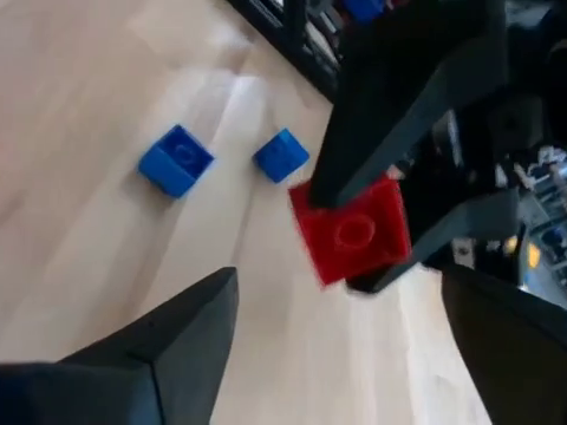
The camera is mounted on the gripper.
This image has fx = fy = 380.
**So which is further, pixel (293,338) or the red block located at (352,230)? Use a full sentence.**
For pixel (293,338) versus the red block located at (352,230), the deeper object is pixel (293,338).

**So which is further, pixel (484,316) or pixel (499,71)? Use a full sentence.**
For pixel (484,316) versus pixel (499,71), the deeper object is pixel (499,71).

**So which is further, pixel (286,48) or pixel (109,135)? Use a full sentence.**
For pixel (286,48) versus pixel (109,135), the deeper object is pixel (286,48).

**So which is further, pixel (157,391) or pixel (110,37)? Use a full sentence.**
For pixel (157,391) versus pixel (110,37), the deeper object is pixel (110,37).

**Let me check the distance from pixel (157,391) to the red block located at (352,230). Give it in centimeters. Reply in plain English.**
Straight-line distance, pixel (157,391) to the red block located at (352,230): 7.5 cm.

